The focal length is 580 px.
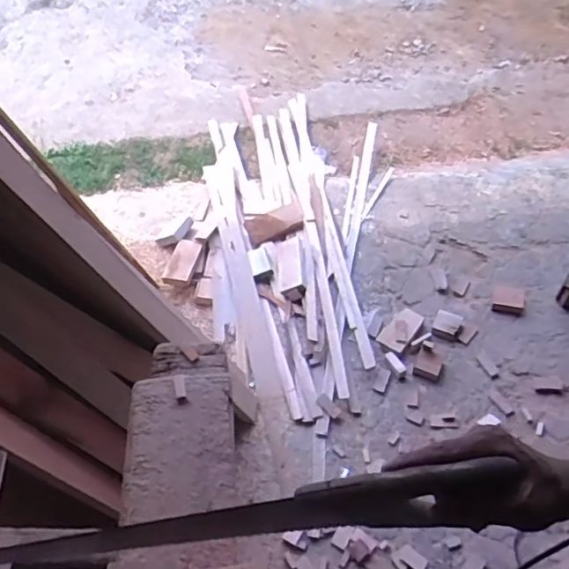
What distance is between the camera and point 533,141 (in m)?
2.36

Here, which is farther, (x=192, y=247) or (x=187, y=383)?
(x=192, y=247)

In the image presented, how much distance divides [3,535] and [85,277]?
468 millimetres

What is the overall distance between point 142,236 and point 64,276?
0.81m

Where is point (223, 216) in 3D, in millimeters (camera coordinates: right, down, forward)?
(-198, -221, 1882)

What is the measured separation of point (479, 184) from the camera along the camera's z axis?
2037mm

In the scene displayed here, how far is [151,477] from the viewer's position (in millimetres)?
724

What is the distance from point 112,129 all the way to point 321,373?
1430 mm

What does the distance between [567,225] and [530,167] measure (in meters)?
0.31

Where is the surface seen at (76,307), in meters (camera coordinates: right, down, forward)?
(-0.402, 0.045, 1.121)

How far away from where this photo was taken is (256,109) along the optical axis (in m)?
2.43

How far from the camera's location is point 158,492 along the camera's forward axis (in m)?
0.71

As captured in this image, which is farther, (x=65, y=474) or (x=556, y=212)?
(x=556, y=212)

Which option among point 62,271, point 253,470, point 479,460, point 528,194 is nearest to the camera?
point 479,460

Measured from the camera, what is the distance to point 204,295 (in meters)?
1.73

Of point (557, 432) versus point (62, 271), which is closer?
point (62, 271)

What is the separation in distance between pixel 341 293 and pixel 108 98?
1494 millimetres

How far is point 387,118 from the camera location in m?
2.43

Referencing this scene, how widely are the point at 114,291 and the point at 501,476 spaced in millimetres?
844

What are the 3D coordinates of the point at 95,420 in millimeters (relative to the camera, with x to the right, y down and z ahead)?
(-383, 276, 1179)

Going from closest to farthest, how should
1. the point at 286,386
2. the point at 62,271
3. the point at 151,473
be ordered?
the point at 151,473, the point at 62,271, the point at 286,386

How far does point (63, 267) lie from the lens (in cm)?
106.6

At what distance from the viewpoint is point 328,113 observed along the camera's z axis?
2424mm
